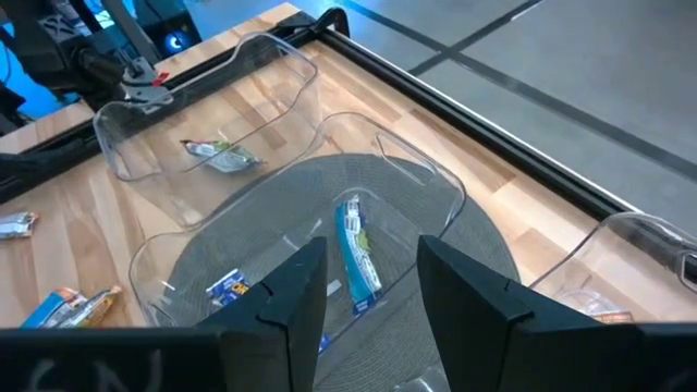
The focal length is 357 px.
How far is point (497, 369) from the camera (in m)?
0.062
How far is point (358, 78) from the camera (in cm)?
58.2
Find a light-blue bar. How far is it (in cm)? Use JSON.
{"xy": [357, 252], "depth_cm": 35.1}
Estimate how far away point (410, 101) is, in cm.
52.9
